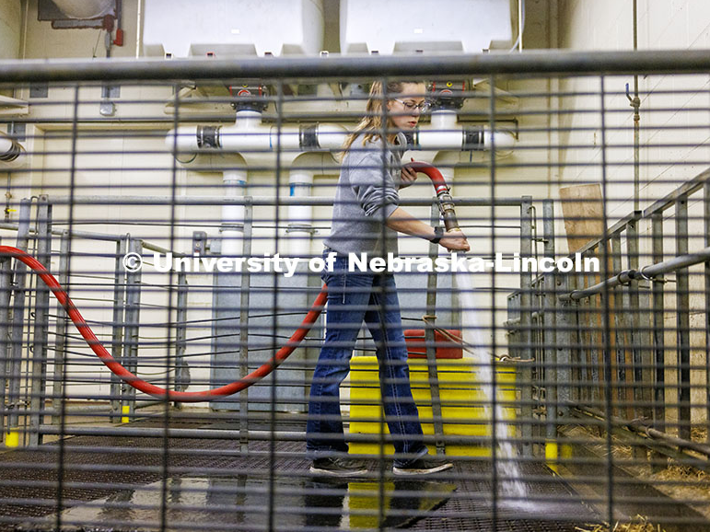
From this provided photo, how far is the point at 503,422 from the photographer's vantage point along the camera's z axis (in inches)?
49.8

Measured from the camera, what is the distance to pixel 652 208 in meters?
2.58

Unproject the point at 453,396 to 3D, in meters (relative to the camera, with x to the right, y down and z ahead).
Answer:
(0.52, 0.68, 3.67)

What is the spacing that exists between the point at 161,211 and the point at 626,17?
3.70 meters

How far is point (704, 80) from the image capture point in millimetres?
2936

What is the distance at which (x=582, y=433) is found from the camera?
12.9 ft

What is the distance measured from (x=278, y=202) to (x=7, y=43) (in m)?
6.33

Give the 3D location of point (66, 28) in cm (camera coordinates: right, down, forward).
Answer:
(-283, -233, 691)

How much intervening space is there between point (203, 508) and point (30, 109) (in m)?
6.68

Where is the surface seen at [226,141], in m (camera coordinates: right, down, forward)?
(-1.10, -1.07, 6.05)

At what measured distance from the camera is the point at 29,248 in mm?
4464

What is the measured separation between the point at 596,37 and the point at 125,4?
450cm

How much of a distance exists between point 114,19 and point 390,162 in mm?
5532

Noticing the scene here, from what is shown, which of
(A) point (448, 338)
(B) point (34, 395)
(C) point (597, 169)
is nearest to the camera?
(B) point (34, 395)

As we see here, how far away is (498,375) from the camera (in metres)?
3.77

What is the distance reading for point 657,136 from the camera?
359 cm

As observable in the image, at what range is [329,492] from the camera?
51.4 inches

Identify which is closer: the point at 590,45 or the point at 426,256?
the point at 426,256

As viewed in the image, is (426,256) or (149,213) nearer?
(426,256)

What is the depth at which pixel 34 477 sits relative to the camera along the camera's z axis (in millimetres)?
2747

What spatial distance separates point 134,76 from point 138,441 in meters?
2.95

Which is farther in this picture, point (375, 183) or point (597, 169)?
point (597, 169)

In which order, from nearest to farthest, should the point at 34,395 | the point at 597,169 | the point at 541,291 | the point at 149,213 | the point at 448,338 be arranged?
the point at 34,395, the point at 541,291, the point at 448,338, the point at 597,169, the point at 149,213
